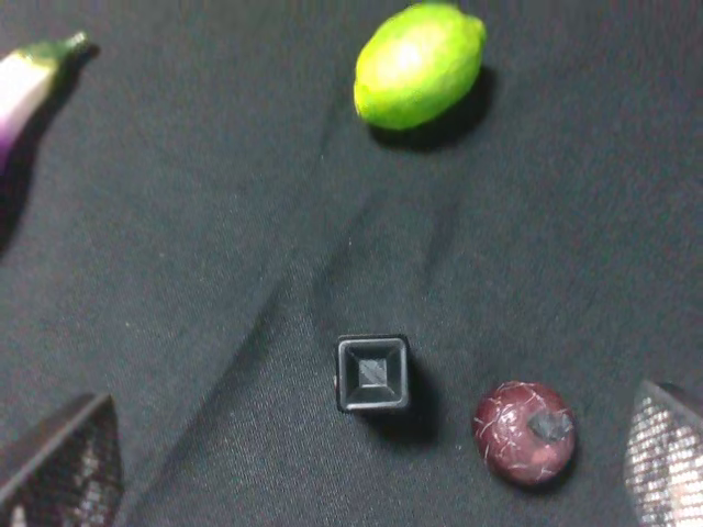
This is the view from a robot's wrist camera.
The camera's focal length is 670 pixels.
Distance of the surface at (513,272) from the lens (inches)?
17.4
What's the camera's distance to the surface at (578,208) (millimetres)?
446
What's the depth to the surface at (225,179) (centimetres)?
44.5
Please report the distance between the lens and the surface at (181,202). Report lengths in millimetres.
443
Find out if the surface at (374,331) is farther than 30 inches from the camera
No.
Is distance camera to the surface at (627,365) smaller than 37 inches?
Yes.
